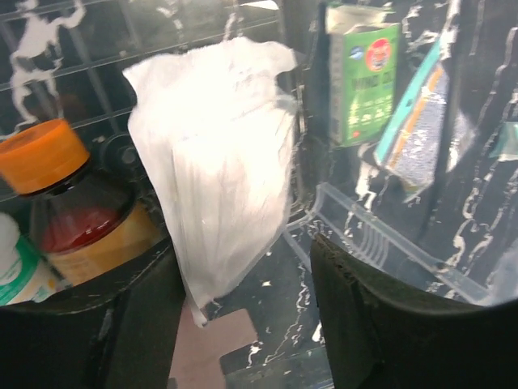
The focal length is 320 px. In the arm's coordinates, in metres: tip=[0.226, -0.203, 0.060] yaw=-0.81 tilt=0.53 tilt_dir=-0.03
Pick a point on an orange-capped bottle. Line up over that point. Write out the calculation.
Orange-capped bottle: at (91, 226)
Where the gripper would land: (249, 237)
Gap right in the image ≈ -0.064 m
Gap up in the image ≈ 0.021 m
Image right, in the arm's axes = (cos(yaw), sin(yaw)) = (cos(-0.81), sin(-0.81)) = (0.689, -0.724)
Image up, in the arm's axes = (-sin(yaw), cos(yaw)) = (0.724, 0.689)
Move = gap right × image right + gap up × image up = -0.064 × (0.689, -0.724) + 0.021 × (0.724, 0.689) = (-0.029, 0.061) m
Goal = tip + move = (0.226, -0.203) + (-0.029, 0.061) = (0.197, -0.142) m
Distance to move = √((-0.029)² + 0.061²) = 0.068 m
Lined up already (within 0.02 m)? 0.068 ≥ 0.02, so no
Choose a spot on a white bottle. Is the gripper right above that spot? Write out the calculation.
White bottle: at (27, 279)
Where the gripper would land: (249, 237)
Gap right in the image ≈ -0.093 m
Gap up in the image ≈ -0.002 m
Image right, in the arm's axes = (cos(yaw), sin(yaw)) = (cos(-0.81), sin(-0.81)) = (0.689, -0.724)
Image up, in the arm's axes = (-sin(yaw), cos(yaw)) = (0.724, 0.689)
Move = gap right × image right + gap up × image up = -0.093 × (0.689, -0.724) + (-0.002) × (0.724, 0.689) = (-0.066, 0.066) m
Goal = tip + move = (0.226, -0.203) + (-0.066, 0.066) = (0.160, -0.137) m
Distance to move = √((-0.066)² + 0.066²) = 0.093 m
Lined up (within 0.02 m)? 0.093 ≥ 0.02, so no
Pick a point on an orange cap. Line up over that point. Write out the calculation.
Orange cap: at (47, 151)
Where the gripper would land: (249, 237)
Gap right in the image ≈ -0.071 m
Gap up in the image ≈ 0.050 m
Image right, in the arm's axes = (cos(yaw), sin(yaw)) = (cos(-0.81), sin(-0.81)) = (0.689, -0.724)
Image up, in the arm's axes = (-sin(yaw), cos(yaw)) = (0.724, 0.689)
Move = gap right × image right + gap up × image up = -0.071 × (0.689, -0.724) + 0.050 × (0.724, 0.689) = (-0.013, 0.086) m
Goal = tip + move = (0.226, -0.203) + (-0.013, 0.086) = (0.213, -0.117) m
Distance to move = √((-0.013)² + 0.086²) = 0.087 m
Lined up already (within 0.02 m)? 0.087 ≥ 0.02, so no
